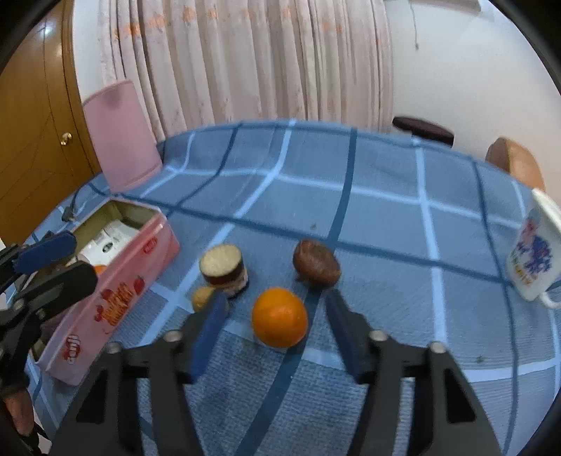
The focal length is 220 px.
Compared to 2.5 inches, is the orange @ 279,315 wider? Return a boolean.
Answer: False
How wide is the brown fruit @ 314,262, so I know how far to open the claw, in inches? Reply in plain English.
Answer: The brown fruit @ 314,262 is approximately 1.5 inches in width.
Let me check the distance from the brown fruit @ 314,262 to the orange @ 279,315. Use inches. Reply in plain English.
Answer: In the real scene, the brown fruit @ 314,262 and the orange @ 279,315 are separated by 1.9 inches, point to point.
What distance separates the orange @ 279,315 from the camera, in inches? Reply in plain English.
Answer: The camera is separated from the orange @ 279,315 by 4.6 inches.
